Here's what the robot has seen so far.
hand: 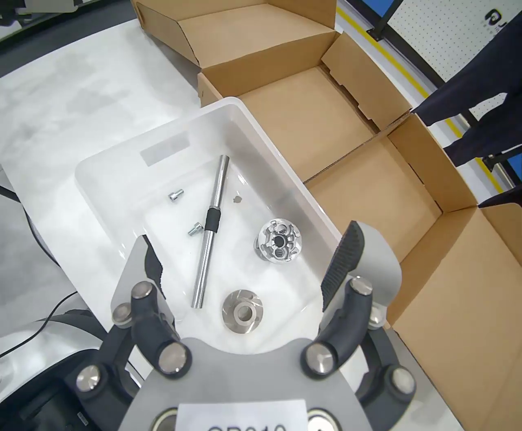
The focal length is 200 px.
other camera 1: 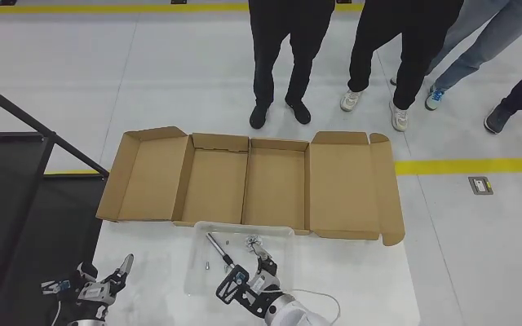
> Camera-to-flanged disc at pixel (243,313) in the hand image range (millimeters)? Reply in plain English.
Roughly 260 mm.
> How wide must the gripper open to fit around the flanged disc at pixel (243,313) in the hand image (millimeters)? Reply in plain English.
That'd be about 55 mm.
